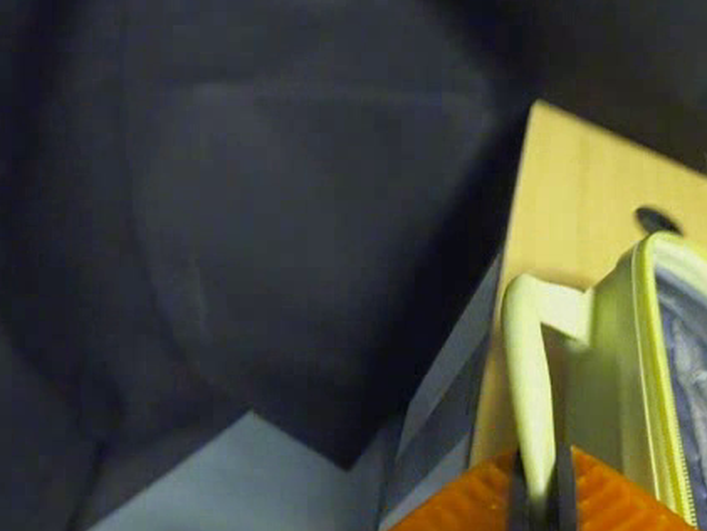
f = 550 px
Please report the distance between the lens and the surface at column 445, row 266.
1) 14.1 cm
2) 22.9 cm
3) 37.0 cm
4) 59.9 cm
4) 59.9 cm

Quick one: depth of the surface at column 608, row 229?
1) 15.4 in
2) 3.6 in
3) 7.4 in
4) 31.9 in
1) 15.4 in

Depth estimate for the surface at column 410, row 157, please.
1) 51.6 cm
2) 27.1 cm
1) 51.6 cm

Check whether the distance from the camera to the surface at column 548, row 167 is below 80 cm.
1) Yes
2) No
1) Yes

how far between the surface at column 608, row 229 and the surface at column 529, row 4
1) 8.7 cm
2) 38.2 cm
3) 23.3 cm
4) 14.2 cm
3) 23.3 cm

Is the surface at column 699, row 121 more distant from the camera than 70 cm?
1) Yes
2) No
2) No

